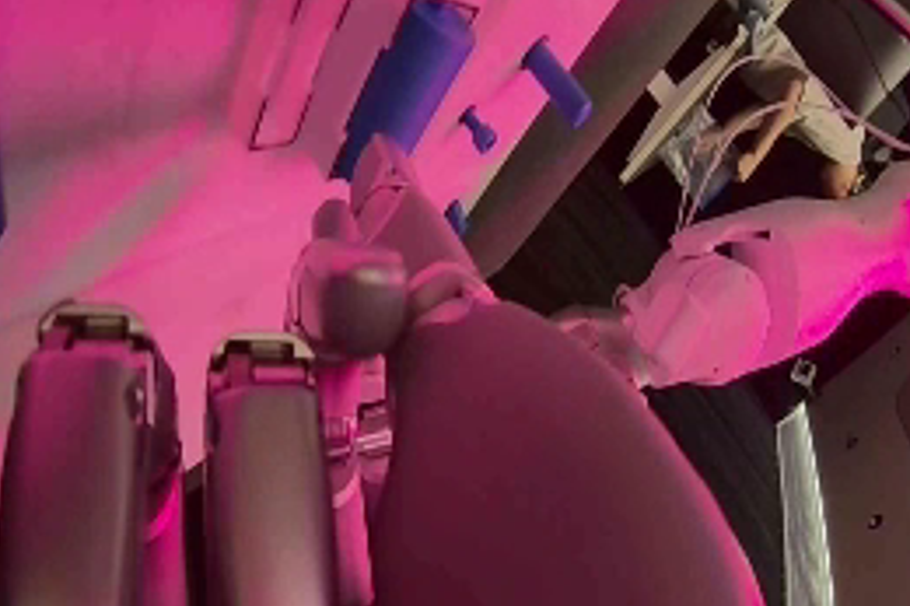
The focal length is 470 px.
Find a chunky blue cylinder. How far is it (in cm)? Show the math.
Position in the image: (432, 43)
Edge pixels: (368, 75), (431, 112)
Size in the image = sqrt((431 - 368)**2 + (112 - 75)**2) = 73 px
Real size ~ 2.2 cm
Depth = focal length * real size / size in the image = 470 * 2.2 / 73 = 14.2 cm
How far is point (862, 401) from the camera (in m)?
2.116
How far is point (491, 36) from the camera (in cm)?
20.0
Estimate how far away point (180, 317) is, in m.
0.180
